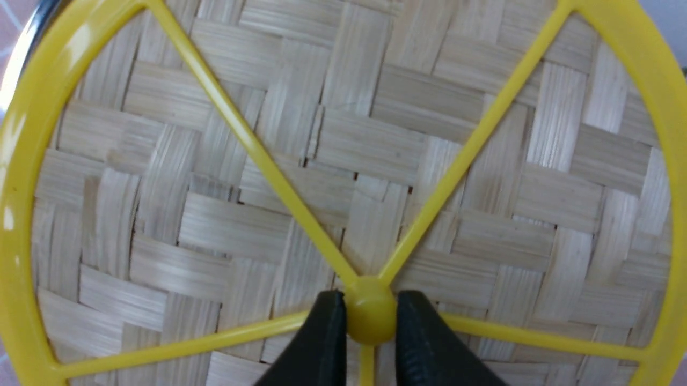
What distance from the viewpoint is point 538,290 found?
0.138m

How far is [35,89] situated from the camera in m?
0.134

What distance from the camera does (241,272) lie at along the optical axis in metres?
0.135

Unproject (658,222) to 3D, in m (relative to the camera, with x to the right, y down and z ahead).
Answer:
(0.088, 0.006, 0.141)

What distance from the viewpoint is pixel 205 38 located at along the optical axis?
13.2 cm

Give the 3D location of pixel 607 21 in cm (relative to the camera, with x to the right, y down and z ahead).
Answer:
(7.0, -5.0, 13.4)

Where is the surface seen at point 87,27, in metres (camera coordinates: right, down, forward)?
(-0.071, -0.047, 0.130)

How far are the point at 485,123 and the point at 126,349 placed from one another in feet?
0.393

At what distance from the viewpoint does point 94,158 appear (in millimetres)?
135

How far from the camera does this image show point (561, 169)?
138mm

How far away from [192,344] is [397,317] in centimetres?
6.4

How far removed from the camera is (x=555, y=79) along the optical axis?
136mm

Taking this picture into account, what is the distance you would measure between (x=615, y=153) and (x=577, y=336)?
54 mm

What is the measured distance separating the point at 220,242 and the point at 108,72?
56 mm

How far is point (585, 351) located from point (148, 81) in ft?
0.473

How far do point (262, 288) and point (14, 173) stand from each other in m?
0.075

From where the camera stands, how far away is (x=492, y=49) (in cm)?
13.3

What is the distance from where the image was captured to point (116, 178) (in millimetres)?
133
